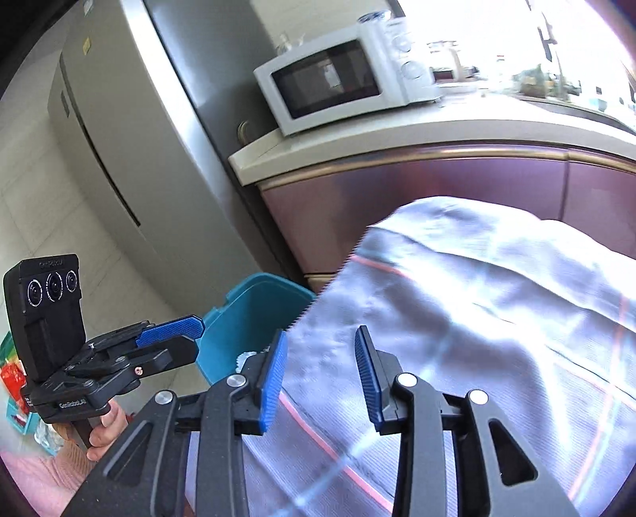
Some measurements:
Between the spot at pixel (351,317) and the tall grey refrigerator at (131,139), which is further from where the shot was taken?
tall grey refrigerator at (131,139)
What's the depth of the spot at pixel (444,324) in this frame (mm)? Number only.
160
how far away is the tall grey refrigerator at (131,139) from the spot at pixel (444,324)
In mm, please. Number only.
747
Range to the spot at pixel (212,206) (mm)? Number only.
527
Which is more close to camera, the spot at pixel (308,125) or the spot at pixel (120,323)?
spot at pixel (308,125)
